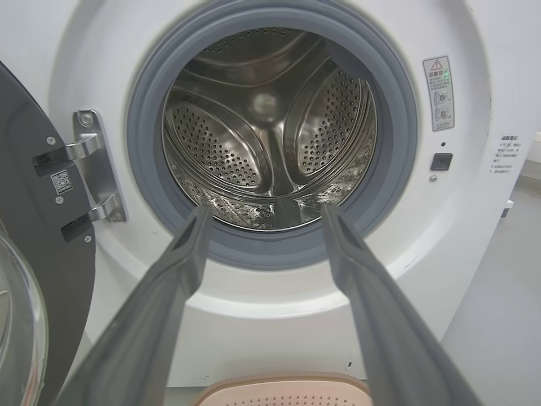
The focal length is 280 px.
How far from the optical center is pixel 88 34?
26.1 centimetres

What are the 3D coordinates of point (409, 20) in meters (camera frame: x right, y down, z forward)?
(0.137, -0.181, 0.263)

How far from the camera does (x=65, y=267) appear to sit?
0.29 meters

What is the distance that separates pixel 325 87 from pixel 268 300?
19.99 inches

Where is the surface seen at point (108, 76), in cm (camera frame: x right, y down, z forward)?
(-17.0, -13.2, 28.4)

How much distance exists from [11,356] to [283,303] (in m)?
0.33

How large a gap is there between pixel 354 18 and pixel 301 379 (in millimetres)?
500

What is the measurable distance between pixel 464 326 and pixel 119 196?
816mm

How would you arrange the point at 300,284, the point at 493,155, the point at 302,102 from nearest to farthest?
the point at 493,155, the point at 300,284, the point at 302,102

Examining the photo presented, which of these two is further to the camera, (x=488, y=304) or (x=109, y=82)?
(x=488, y=304)

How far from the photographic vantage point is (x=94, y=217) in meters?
0.32

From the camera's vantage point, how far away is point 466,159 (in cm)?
33.4

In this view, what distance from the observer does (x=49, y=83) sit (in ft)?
0.87

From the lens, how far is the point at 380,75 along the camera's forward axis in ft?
0.94

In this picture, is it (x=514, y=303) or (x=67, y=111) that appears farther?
(x=514, y=303)

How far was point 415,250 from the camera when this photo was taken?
0.40m

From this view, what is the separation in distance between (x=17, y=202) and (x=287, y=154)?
585mm

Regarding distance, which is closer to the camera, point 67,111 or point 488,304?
point 67,111

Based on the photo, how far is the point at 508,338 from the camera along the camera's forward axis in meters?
0.65

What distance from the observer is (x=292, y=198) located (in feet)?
2.53

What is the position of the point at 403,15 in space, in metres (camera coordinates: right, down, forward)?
(0.130, -0.184, 0.260)

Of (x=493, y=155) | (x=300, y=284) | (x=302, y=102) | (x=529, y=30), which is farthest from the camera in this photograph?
(x=302, y=102)

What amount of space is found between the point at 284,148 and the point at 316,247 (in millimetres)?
390
